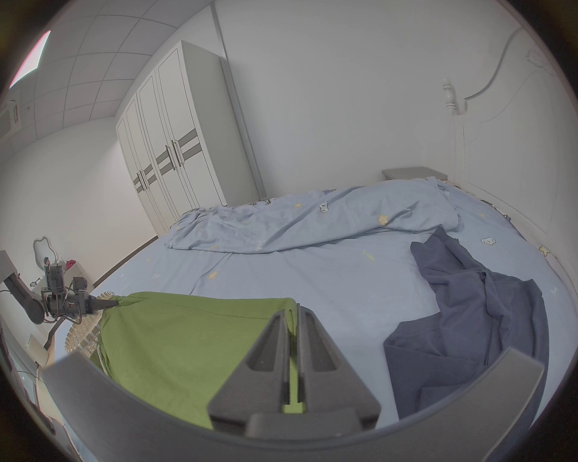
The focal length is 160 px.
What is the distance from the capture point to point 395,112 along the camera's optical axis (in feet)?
2.922

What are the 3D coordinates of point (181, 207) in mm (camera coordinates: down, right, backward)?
(-239, -1075, -1364)

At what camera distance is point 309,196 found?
0.655m

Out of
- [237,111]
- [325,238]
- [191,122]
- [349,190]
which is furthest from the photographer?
[237,111]

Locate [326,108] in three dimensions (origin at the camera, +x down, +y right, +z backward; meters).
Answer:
(-0.993, 0.306, -1.043)

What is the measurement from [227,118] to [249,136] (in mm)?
260

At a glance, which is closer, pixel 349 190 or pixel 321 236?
pixel 321 236

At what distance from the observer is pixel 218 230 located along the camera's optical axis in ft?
2.082

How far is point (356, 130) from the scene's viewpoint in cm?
106.3

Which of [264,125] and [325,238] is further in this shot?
[264,125]

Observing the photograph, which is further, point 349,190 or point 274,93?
point 274,93

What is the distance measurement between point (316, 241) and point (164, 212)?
1865mm

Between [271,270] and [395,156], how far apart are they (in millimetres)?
1358

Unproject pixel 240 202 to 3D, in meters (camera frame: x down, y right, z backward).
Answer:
(-0.246, -0.423, -1.319)

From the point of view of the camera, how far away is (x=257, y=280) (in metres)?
0.372

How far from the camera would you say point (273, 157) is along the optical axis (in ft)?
4.532

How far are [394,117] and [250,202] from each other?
1.471 metres

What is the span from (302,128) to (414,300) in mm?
1392

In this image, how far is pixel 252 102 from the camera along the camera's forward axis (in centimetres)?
115.4

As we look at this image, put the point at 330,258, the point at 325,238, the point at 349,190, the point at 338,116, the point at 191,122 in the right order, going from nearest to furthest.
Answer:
1. the point at 330,258
2. the point at 325,238
3. the point at 349,190
4. the point at 191,122
5. the point at 338,116

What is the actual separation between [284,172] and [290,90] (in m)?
0.742

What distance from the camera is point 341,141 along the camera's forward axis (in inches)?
45.01

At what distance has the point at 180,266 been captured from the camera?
1.745ft
